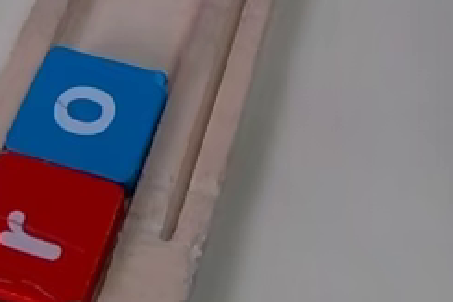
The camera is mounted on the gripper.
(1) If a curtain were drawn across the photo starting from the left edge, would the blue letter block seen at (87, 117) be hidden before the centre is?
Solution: yes
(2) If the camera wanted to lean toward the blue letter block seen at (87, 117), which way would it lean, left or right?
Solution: left
